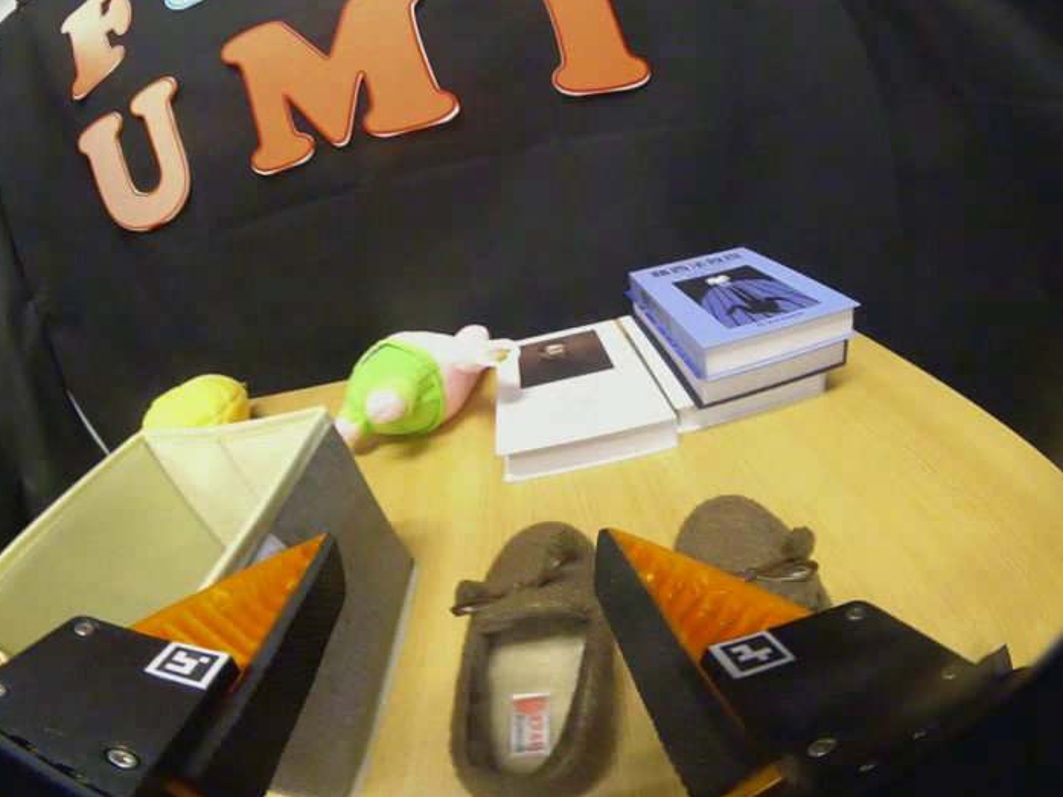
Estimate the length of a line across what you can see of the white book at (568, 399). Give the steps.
Actual size ≈ 15.9 cm
Edges: (496, 415), (656, 380)
Apparent size = √((656 - 496)² + (415 - 380)²) = 164 px
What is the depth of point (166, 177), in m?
0.753
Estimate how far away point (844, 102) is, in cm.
56.2
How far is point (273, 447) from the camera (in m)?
0.306
